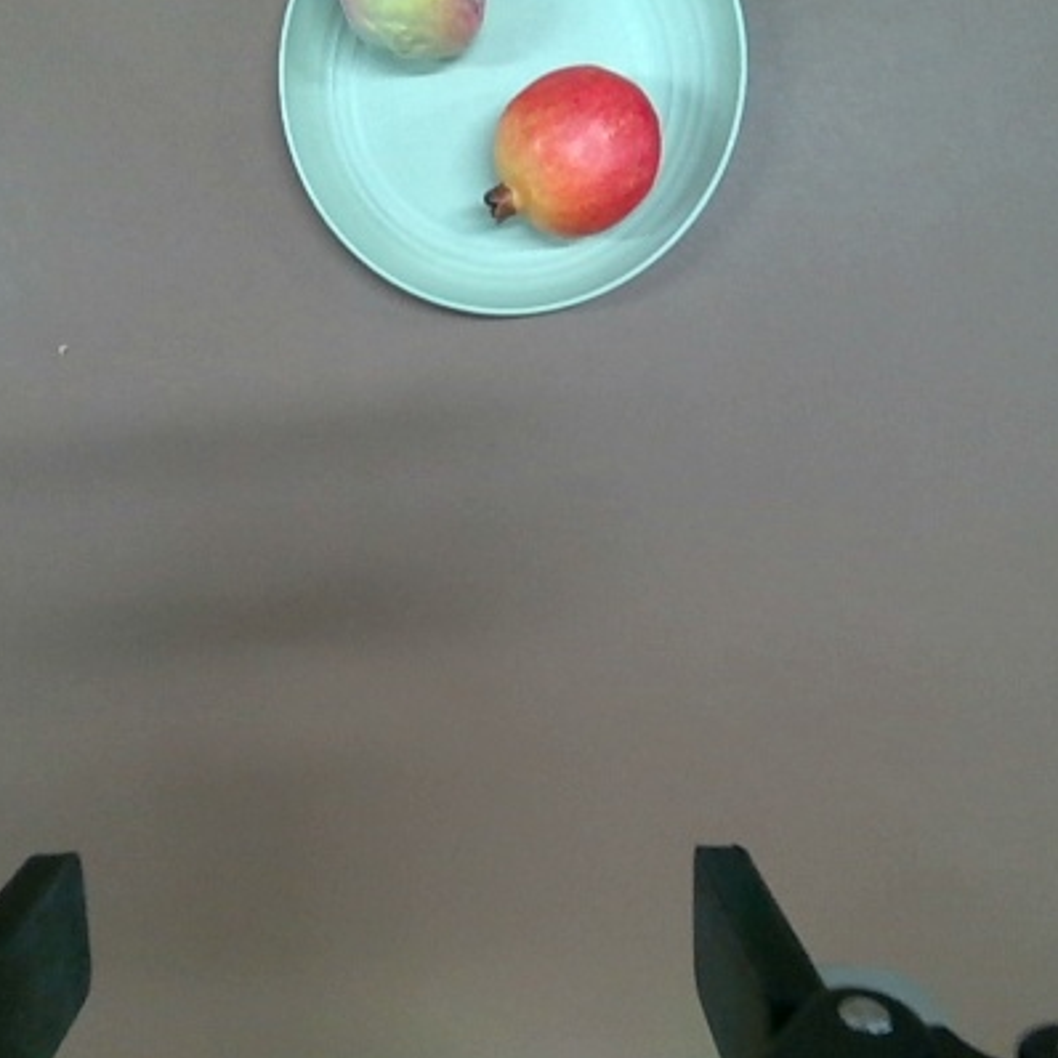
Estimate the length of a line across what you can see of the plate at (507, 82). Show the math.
Real size ≈ 22.6 cm
Edges: (280, 82), (745, 82)
Apparent size = 745 − 280 = 465 px
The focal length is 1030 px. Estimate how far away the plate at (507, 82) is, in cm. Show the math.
Distance from the camera = focal length × real size ÷ apparent size = 1030 × 22.6 ÷ 465 = 50.1 cm
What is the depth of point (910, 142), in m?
0.507
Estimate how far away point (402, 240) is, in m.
0.526
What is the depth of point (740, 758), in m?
0.583
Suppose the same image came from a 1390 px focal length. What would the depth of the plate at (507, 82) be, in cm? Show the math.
Distance from the camera = focal length × real size ÷ apparent size = 1390 × 22.6 ÷ 465 = 67.6 cm
